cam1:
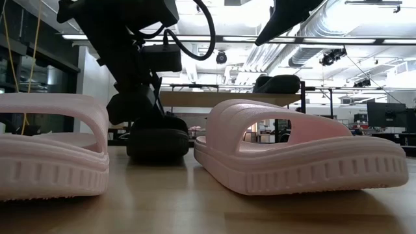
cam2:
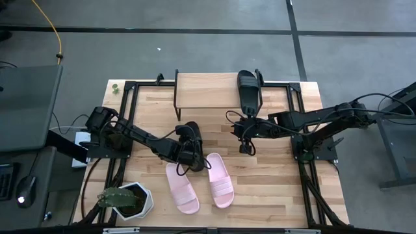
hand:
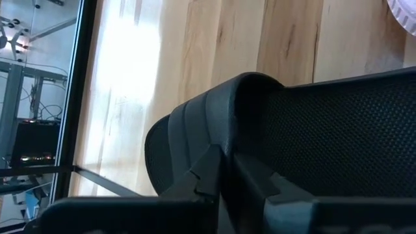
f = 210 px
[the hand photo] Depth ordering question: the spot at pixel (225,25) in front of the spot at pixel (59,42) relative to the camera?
Yes
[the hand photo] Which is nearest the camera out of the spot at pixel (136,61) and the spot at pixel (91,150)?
the spot at pixel (136,61)
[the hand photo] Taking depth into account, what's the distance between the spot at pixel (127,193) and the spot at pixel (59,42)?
3340 millimetres
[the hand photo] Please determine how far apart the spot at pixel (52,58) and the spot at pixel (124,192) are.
3498 millimetres
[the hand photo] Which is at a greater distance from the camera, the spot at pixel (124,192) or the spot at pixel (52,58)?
That would be the spot at pixel (52,58).
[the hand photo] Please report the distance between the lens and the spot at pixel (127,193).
The spot at pixel (127,193) sits about 273 millimetres away.
